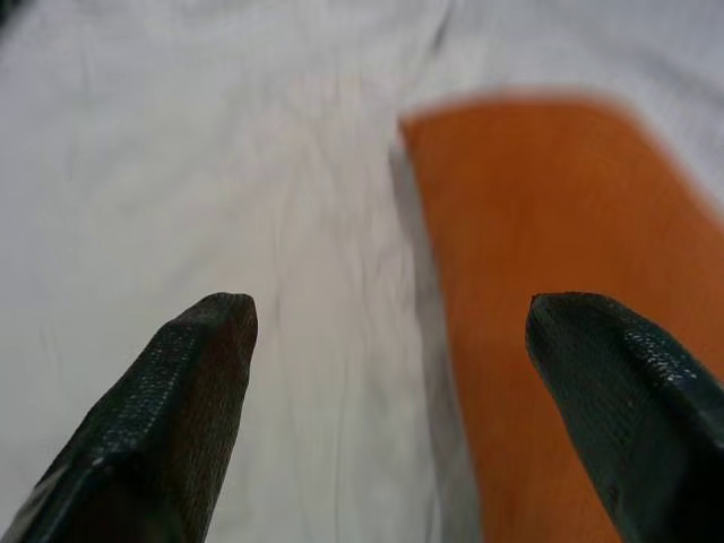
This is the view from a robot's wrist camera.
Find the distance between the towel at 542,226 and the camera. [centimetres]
About 29.0 centimeters.
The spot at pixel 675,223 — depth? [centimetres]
About 28.2 centimeters.
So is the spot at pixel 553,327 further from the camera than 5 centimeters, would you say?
Yes.
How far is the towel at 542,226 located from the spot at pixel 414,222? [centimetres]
About 15.3 centimeters.
